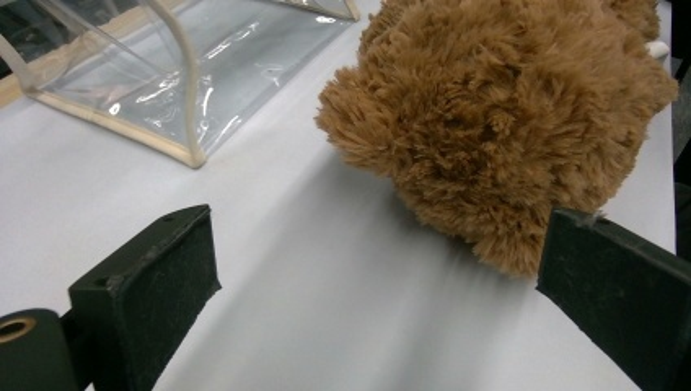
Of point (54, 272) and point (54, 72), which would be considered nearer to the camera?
point (54, 272)

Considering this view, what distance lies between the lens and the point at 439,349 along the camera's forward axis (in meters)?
0.18

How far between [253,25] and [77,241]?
0.907ft

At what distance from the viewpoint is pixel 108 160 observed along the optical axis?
0.27 m

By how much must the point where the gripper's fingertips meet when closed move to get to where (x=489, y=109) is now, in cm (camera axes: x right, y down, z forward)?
(4.3, -3.9, 1.5)

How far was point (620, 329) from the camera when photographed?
0.07 m

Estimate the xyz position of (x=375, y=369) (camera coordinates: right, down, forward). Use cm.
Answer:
(1.5, 8.6, 17.4)

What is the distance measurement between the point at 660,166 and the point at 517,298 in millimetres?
157

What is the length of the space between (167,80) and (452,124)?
294mm

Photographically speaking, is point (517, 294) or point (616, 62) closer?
point (616, 62)

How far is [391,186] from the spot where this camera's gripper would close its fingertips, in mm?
132

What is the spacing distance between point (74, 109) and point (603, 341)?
380 mm

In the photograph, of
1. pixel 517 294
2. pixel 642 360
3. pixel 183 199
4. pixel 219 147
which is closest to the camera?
pixel 642 360

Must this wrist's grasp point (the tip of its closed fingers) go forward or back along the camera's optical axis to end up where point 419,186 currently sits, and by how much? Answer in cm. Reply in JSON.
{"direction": "forward", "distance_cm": 4.6}

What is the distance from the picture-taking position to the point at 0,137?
28.9cm

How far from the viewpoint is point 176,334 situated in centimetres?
7.5

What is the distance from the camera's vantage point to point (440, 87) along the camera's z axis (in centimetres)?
13.6

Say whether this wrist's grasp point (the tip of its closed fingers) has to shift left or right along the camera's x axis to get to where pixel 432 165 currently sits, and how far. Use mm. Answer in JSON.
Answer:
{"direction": "right", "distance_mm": 27}

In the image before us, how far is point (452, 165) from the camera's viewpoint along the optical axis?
140mm

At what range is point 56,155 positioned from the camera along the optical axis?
274 mm

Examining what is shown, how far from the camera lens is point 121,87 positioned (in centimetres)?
32.4

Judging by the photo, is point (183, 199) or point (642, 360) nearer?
point (642, 360)

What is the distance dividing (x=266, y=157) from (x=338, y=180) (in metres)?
0.06

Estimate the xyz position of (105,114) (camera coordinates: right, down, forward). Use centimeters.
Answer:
(-20.3, -6.8, 29.6)

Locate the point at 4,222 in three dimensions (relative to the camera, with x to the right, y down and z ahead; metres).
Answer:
(-0.230, 0.018, 0.237)

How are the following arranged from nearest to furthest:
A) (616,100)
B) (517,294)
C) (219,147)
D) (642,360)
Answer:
(642,360)
(616,100)
(517,294)
(219,147)
